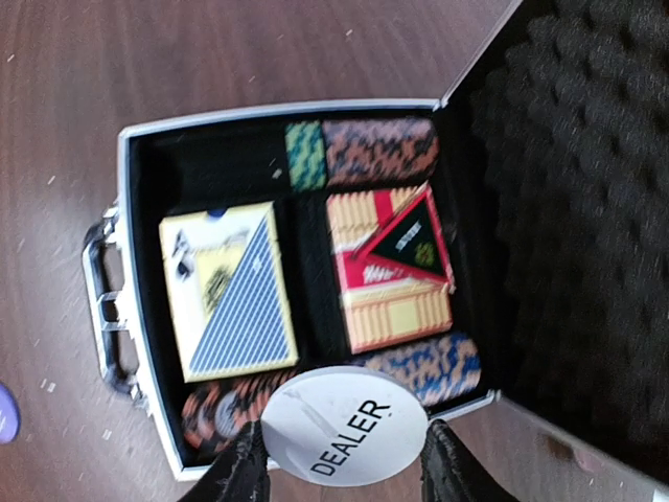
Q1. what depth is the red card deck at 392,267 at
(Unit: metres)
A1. 0.202 metres.

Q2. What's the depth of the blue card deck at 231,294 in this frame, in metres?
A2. Approximately 0.185 metres.

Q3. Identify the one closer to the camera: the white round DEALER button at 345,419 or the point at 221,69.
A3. Closer: the white round DEALER button at 345,419

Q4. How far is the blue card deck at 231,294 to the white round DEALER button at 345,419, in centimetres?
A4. It's about 11.8 centimetres.

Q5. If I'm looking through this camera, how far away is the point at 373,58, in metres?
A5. The camera is 0.252 metres from the point at 373,58.

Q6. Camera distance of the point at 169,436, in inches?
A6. The depth is 6.3 inches.

